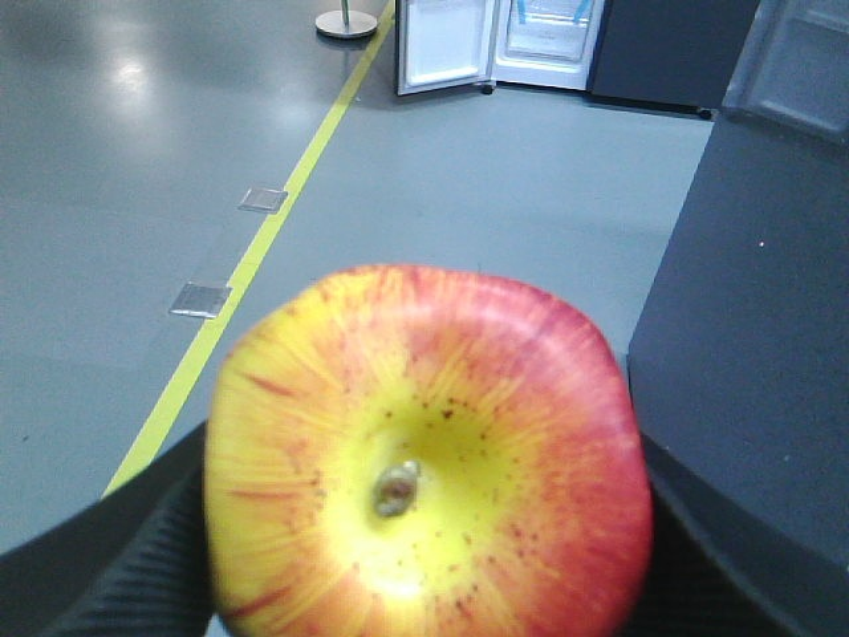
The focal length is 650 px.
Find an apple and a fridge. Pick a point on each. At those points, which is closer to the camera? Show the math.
Apple: at (426, 470), depth ≈ 9.6 cm
Fridge: at (537, 43), depth ≈ 251.2 cm
Compare the depths: 9.6 < 251.2
Answer: apple
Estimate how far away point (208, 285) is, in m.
1.675
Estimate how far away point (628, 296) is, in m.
1.700
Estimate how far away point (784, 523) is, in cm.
72.7
